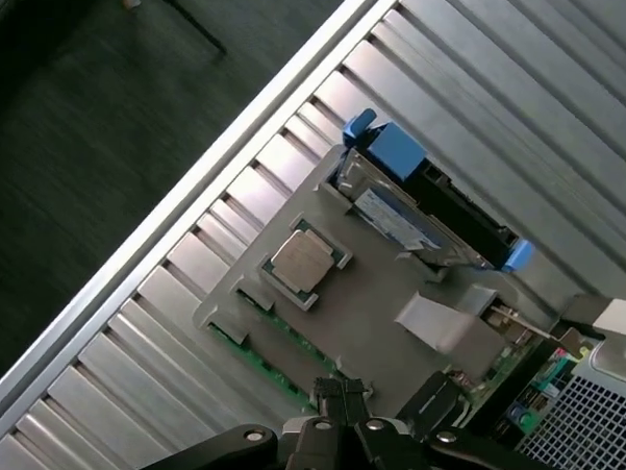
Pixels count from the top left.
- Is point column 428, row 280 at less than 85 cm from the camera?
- yes
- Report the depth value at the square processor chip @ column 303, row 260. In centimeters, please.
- It's roughly 35 cm from the lens.
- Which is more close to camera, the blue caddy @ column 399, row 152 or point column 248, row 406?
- That's the blue caddy @ column 399, row 152.
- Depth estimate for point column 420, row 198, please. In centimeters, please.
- Roughly 22 cm from the viewpoint.
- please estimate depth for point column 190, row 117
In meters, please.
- 1.23 m or so.
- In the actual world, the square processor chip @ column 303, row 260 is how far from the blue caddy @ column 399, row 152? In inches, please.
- My estimate is 6 in.
